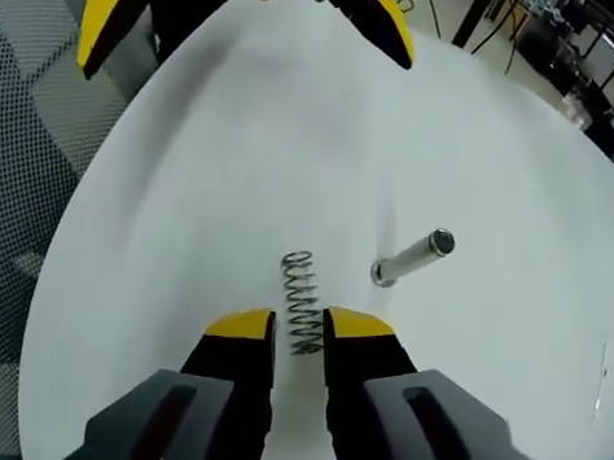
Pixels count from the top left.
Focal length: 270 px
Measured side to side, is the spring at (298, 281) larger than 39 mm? no
